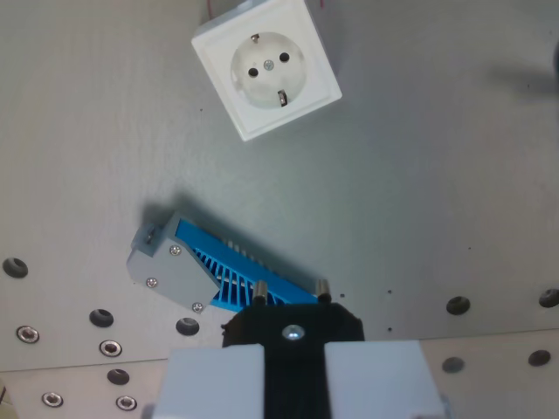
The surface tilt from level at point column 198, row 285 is 3 degrees.
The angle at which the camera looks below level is 64 degrees.
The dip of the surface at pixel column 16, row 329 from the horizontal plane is 0 degrees.
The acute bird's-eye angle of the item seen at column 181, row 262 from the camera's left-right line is 34 degrees.
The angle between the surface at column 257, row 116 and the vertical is 88 degrees.
